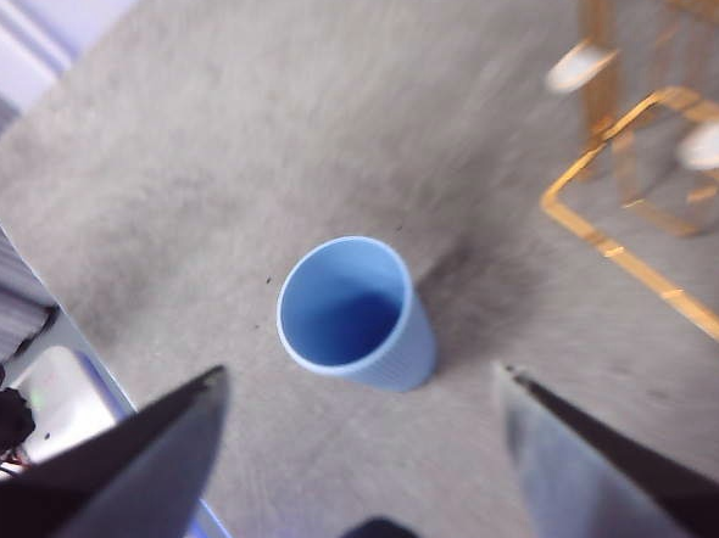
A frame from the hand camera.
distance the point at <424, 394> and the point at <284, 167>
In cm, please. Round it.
26
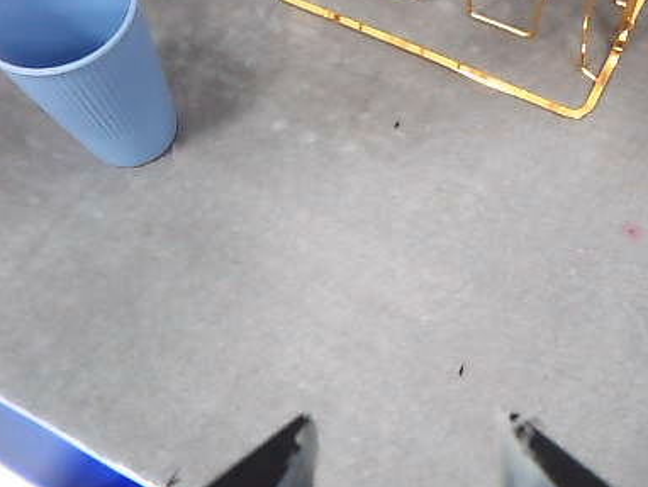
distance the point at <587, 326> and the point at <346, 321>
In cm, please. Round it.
14
